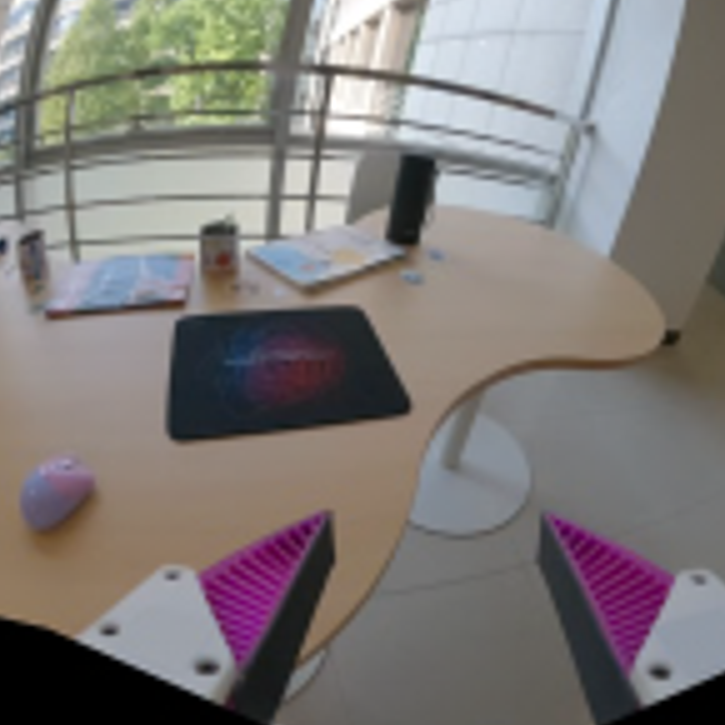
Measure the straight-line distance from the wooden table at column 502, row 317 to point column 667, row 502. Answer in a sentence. The actual distance between the wooden table at column 502, row 317 and point column 667, row 502 is close to 124.5 centimeters.
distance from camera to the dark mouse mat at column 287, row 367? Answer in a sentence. The camera is separated from the dark mouse mat at column 287, row 367 by 57.5 centimeters.
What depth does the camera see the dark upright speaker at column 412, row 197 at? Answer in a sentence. Looking through the camera, the dark upright speaker at column 412, row 197 is about 89.8 centimeters away.
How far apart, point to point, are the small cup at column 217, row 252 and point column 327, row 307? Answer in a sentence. In the real scene, the small cup at column 217, row 252 and point column 327, row 307 are separated by 21.9 centimeters, point to point.
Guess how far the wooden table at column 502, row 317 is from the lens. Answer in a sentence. In this image, the depth of the wooden table at column 502, row 317 is roughly 76.0 centimeters.
